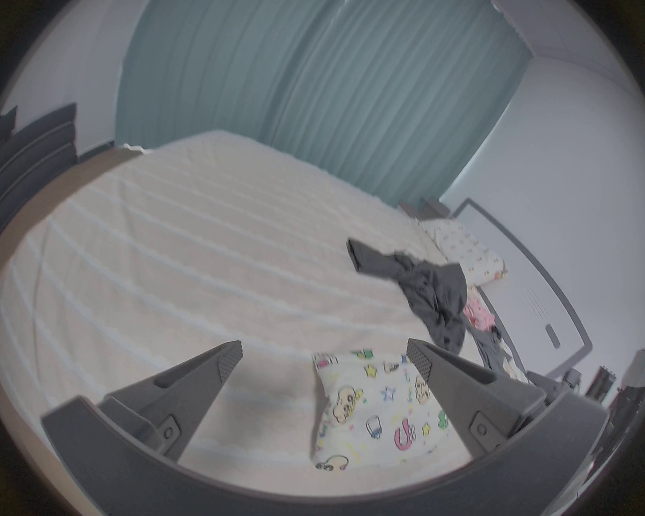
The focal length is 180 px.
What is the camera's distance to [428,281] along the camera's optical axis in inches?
19.19

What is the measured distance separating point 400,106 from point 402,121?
122 millimetres

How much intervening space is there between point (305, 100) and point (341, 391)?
1.54 meters

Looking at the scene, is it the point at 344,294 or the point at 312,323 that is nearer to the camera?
the point at 312,323

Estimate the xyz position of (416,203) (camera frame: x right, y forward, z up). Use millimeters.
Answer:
(997, 1695, 578)

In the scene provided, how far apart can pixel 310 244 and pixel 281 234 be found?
82 mm

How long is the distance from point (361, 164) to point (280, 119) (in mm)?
739

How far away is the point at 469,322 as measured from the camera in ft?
1.88

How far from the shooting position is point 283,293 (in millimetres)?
332

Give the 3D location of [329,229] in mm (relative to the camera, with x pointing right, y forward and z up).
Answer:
(22, 582, 94)

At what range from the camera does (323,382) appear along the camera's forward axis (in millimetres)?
214

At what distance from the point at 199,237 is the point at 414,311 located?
0.58 metres

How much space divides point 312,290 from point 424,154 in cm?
165.7

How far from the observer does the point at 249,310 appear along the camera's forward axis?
0.897ft

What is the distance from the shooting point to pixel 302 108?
104.3 centimetres

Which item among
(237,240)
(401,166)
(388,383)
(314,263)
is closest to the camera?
(388,383)

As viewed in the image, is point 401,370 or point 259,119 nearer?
point 401,370

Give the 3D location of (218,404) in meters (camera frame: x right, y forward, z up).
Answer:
(-0.123, 0.153, -0.174)

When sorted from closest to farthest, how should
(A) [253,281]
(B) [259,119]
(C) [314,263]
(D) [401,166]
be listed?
(A) [253,281]
(C) [314,263]
(B) [259,119]
(D) [401,166]

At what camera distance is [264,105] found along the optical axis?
100.2cm

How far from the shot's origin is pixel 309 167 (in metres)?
1.03

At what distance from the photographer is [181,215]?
13.10 inches

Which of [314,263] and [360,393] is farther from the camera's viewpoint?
[314,263]
